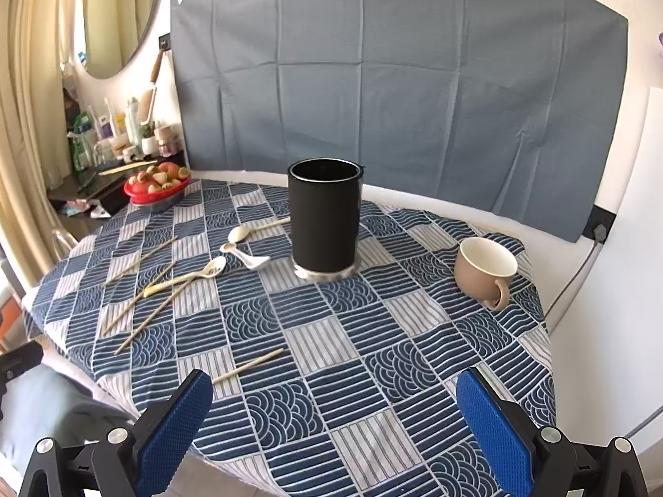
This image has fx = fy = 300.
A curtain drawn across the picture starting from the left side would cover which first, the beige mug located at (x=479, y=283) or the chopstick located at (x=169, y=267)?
the chopstick
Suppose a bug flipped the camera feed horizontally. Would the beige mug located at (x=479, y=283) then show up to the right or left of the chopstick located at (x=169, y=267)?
left
